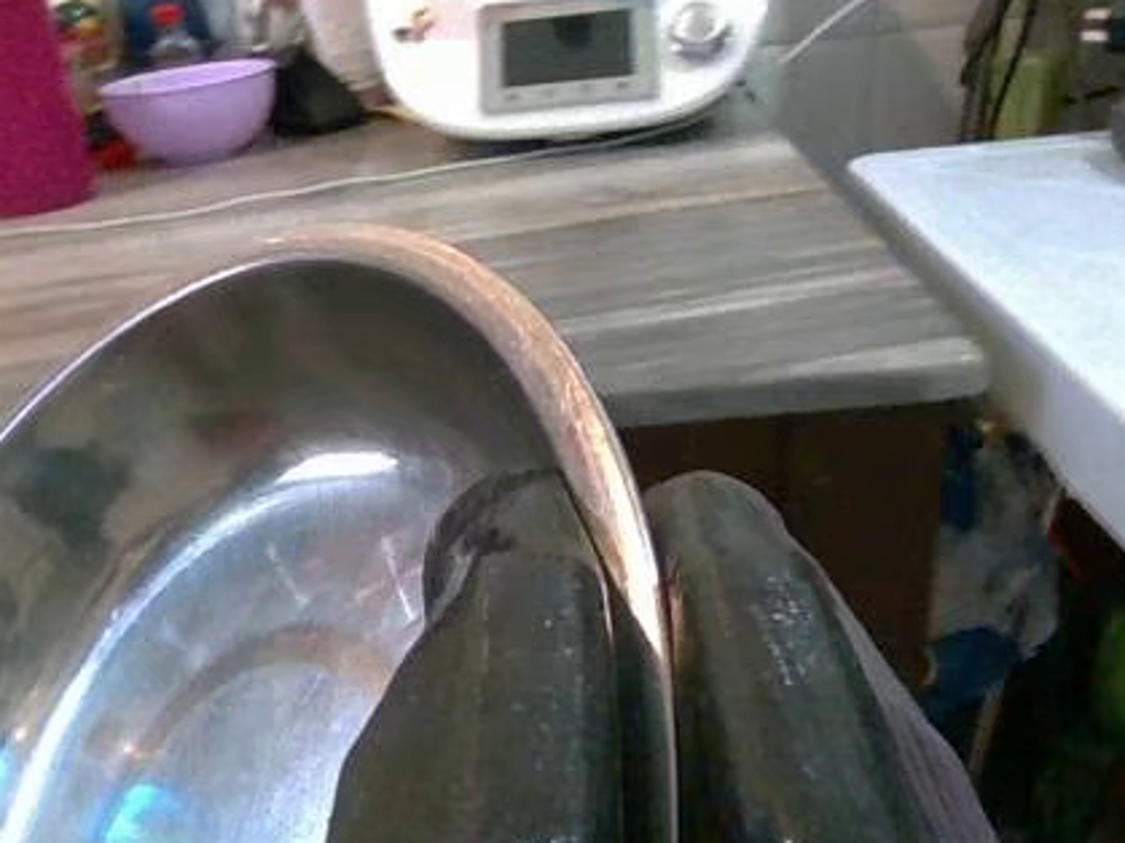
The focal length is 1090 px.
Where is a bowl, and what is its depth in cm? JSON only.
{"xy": [178, 114], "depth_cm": 82.7}
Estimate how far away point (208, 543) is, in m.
0.19
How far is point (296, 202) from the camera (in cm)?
70.6
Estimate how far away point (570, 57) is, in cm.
72.9
